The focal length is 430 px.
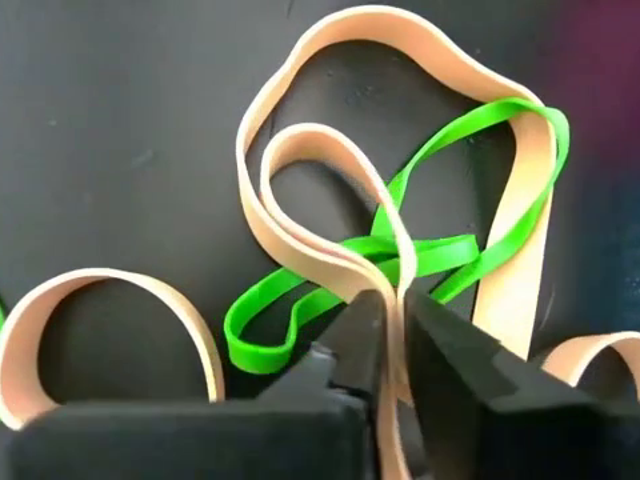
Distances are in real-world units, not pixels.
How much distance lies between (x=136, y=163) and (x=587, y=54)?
5.74 inches

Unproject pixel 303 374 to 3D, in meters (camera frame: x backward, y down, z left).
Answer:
(-0.066, 0.020, 0.002)

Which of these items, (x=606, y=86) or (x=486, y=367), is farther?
(x=606, y=86)

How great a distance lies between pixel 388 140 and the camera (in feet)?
0.41

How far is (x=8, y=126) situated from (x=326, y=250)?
85 mm

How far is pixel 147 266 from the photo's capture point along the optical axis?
112 millimetres

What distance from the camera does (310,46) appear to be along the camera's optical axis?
12.0 cm

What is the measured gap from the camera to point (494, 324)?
0.384ft

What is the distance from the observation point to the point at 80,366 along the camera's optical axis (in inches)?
4.22

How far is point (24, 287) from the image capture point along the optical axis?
0.11 m

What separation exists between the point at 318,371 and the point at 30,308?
0.07 m

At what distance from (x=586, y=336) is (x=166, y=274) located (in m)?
0.12

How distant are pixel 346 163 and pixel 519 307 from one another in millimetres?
62

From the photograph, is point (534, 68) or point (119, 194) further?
point (534, 68)

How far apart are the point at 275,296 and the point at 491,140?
0.08m

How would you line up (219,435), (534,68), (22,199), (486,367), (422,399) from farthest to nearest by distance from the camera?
1. (534,68)
2. (22,199)
3. (422,399)
4. (486,367)
5. (219,435)

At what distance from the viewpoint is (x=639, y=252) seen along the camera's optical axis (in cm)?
13.6

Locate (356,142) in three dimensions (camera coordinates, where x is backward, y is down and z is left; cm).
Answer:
(-12.5, -2.8, -1.1)

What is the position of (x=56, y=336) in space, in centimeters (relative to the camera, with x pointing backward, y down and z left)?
(-10.7, 2.3, 6.3)

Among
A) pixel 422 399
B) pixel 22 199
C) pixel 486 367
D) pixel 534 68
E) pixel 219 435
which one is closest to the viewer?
pixel 219 435

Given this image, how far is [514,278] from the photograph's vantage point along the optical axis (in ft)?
0.38

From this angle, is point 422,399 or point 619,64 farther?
point 619,64

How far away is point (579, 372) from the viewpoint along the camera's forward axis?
109 mm
